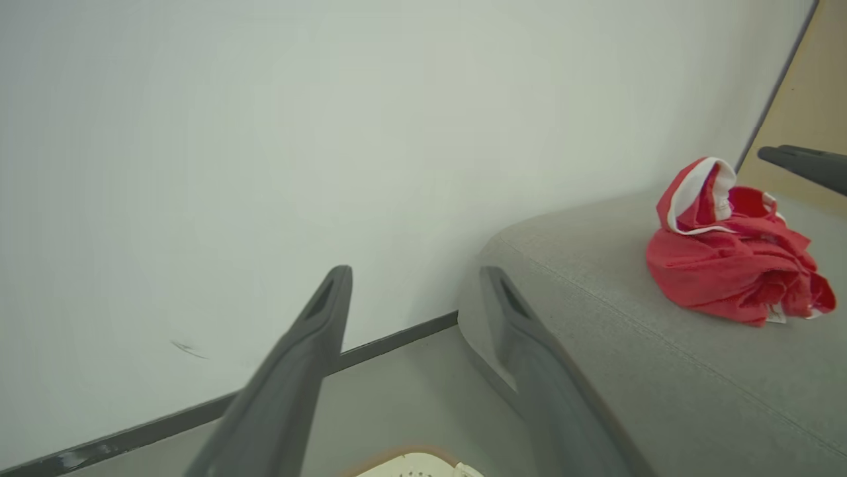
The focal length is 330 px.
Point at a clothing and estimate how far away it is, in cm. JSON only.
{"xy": [721, 271], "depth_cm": 32.4}
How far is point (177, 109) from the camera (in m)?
0.346
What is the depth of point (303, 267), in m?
0.515
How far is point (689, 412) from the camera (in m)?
0.318
